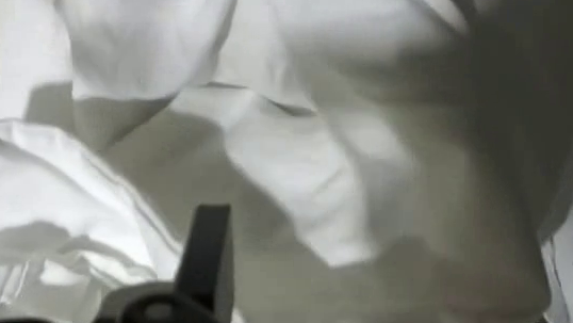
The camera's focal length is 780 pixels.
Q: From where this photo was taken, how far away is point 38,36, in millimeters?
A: 292 mm
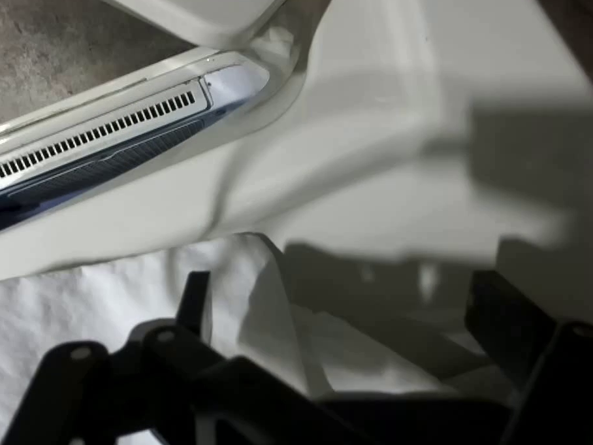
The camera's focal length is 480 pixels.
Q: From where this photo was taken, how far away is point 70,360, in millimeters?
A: 99 mm
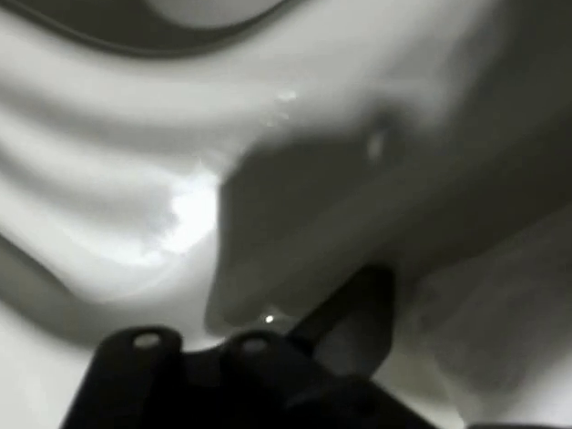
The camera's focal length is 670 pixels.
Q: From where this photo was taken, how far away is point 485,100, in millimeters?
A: 153 mm
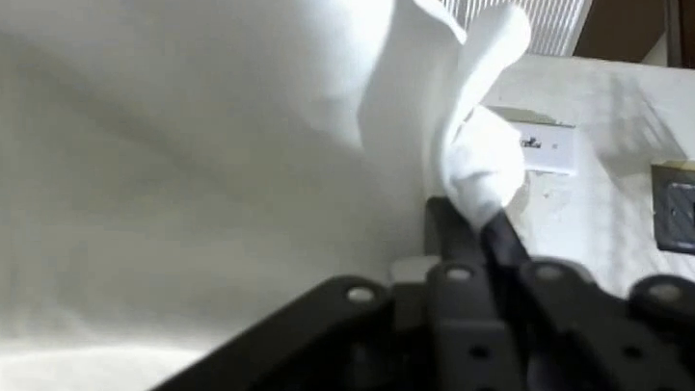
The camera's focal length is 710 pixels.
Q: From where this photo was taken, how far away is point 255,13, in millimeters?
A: 161 mm
